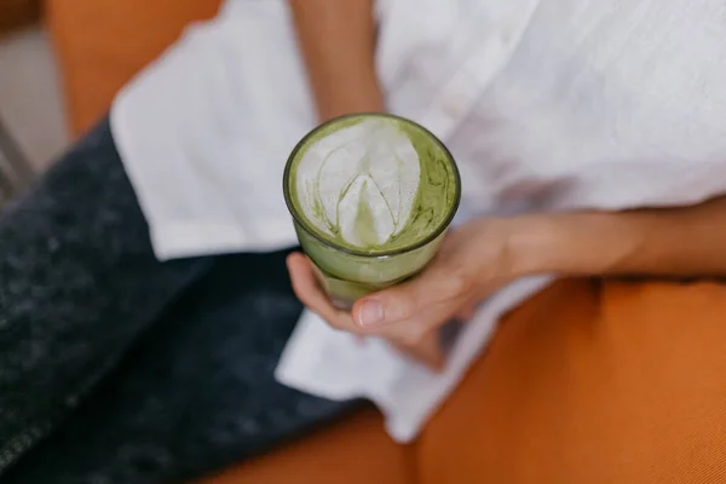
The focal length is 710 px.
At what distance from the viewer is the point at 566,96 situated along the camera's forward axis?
0.62m

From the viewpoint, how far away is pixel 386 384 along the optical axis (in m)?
0.83

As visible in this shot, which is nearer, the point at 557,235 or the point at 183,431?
the point at 557,235

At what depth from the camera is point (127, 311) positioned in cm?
78

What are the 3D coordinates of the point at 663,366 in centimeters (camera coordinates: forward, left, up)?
(58, -25, -10)

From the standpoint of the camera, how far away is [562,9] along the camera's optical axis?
0.58m

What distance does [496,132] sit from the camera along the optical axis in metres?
0.68

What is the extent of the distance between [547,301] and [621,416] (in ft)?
0.58

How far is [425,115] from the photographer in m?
0.69

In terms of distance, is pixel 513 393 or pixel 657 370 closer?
pixel 657 370

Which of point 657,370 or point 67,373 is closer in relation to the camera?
point 657,370

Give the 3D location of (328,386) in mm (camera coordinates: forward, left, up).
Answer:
(829, 40, -169)

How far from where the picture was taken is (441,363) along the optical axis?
2.72ft

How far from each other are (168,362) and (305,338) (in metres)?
0.16

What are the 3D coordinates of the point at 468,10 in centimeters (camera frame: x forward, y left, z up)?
(63, -9, 21)

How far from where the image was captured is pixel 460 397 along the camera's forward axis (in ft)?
2.64

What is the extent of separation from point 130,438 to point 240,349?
0.15 meters

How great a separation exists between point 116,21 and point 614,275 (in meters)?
0.76

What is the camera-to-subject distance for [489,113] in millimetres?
667

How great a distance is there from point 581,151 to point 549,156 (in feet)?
0.11

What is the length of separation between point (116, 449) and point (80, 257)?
209 millimetres
